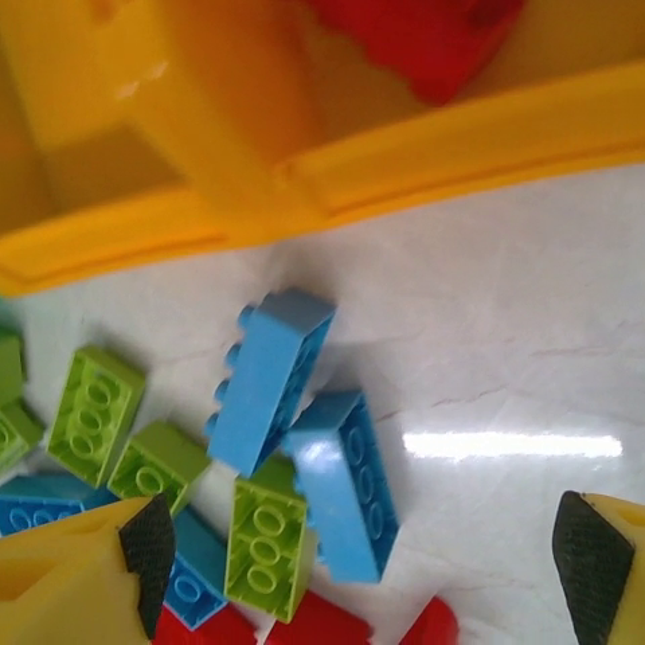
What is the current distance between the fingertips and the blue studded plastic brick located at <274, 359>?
The Euclidean distance from the gripper fingertips to the blue studded plastic brick located at <274, 359> is 88 millimeters.
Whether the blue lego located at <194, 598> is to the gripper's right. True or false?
false
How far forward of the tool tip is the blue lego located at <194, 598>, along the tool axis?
In the pointing direction, the distance still to close between the jaws and the blue lego located at <194, 598> is 90 millimeters.
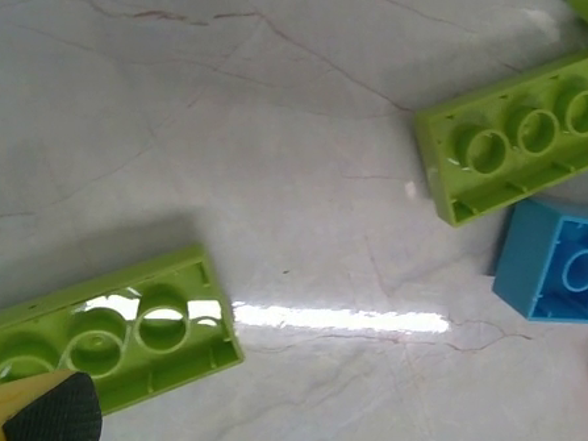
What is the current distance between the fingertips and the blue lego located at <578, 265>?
The Euclidean distance from the gripper fingertips to the blue lego located at <578, 265> is 92 millimeters.
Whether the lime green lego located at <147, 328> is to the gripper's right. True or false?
false
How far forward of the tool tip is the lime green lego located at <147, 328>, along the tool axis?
In the pointing direction, the distance still to close between the jaws and the lime green lego located at <147, 328> is 33 millimeters.
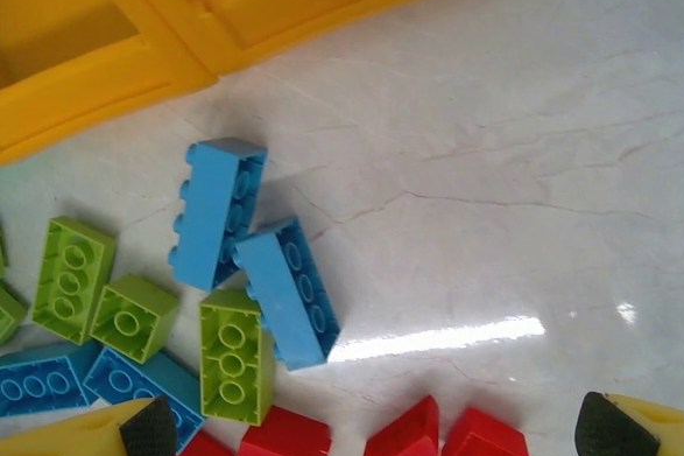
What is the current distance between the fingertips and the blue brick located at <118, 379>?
The Euclidean distance from the gripper fingertips to the blue brick located at <118, 379> is 202 millimeters.
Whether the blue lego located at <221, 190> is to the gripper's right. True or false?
false
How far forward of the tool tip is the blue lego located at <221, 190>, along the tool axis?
In the pointing direction, the distance still to close between the jaws and the blue lego located at <221, 190> is 111 millimeters.
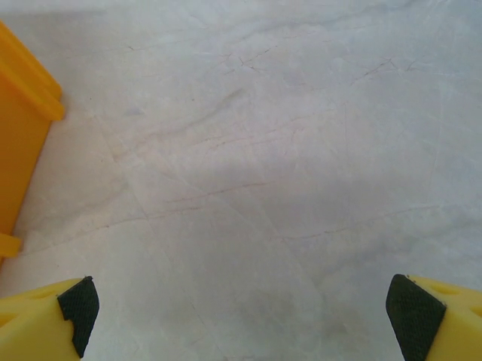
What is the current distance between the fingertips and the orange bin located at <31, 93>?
The Euclidean distance from the gripper fingertips to the orange bin located at <31, 93> is 169 millimeters.
